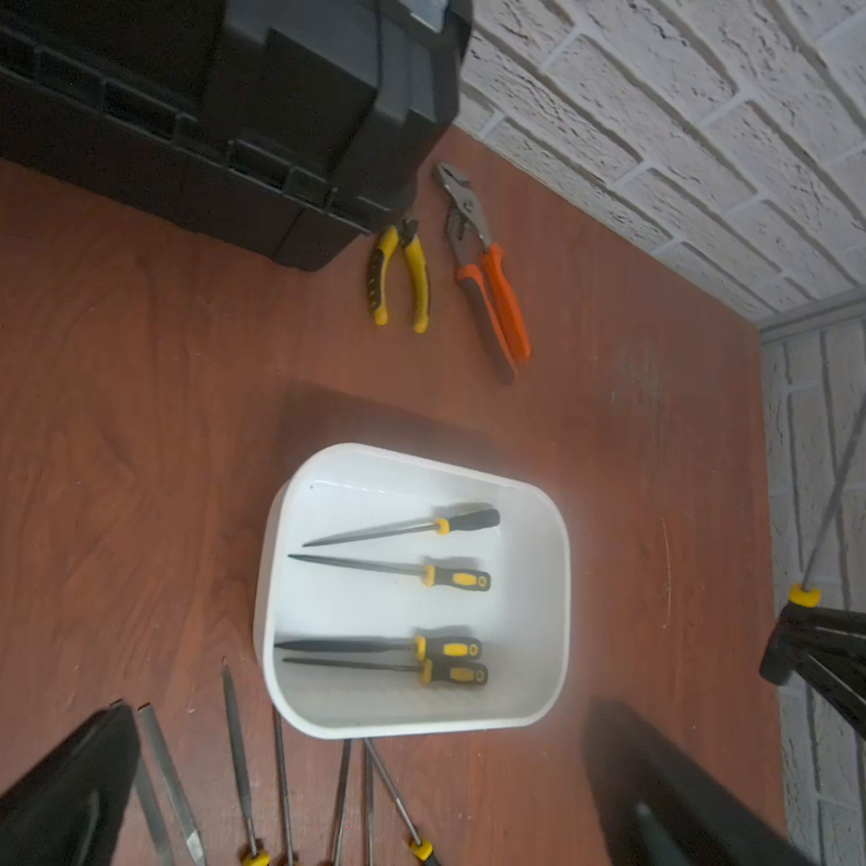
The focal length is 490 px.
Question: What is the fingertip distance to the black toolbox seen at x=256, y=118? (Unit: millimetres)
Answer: The fingertips are 259 mm from the black toolbox seen at x=256, y=118.

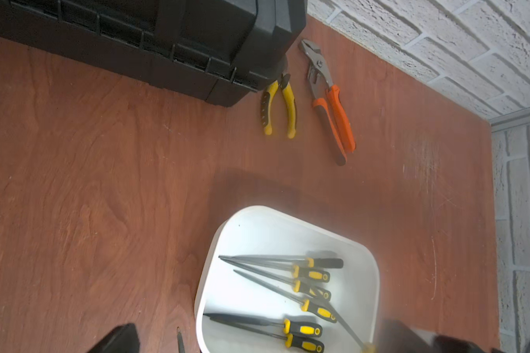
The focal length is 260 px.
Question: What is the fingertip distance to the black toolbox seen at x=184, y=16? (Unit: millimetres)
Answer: The fingertips are 221 mm from the black toolbox seen at x=184, y=16.

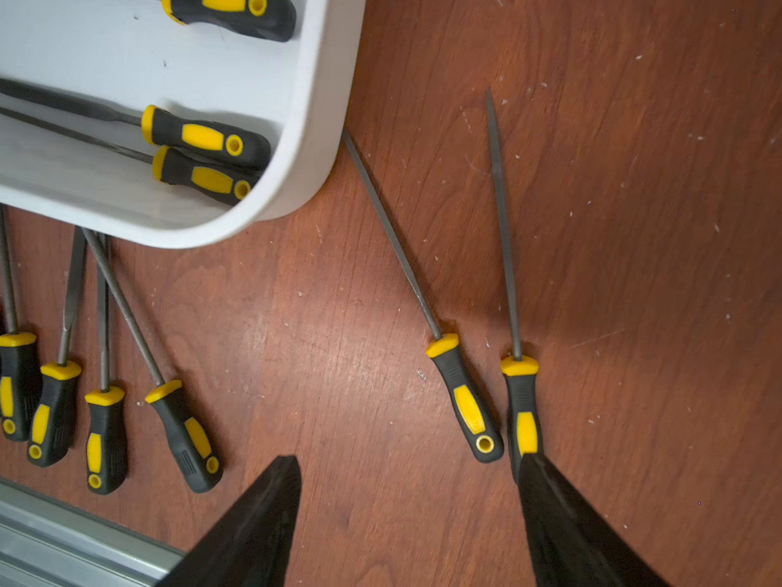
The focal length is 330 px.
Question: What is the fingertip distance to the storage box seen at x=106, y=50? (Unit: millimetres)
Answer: The fingertips are 228 mm from the storage box seen at x=106, y=50.

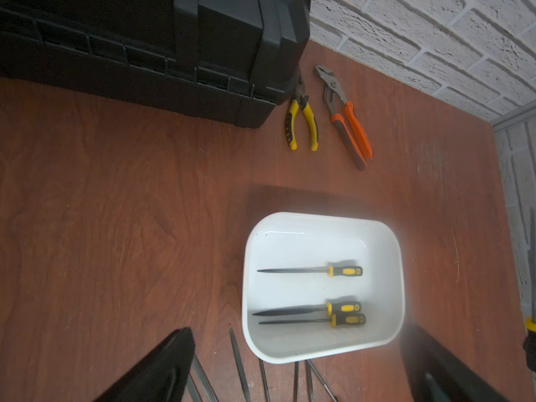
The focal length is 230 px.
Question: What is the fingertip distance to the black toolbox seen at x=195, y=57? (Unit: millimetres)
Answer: The fingertips are 243 mm from the black toolbox seen at x=195, y=57.

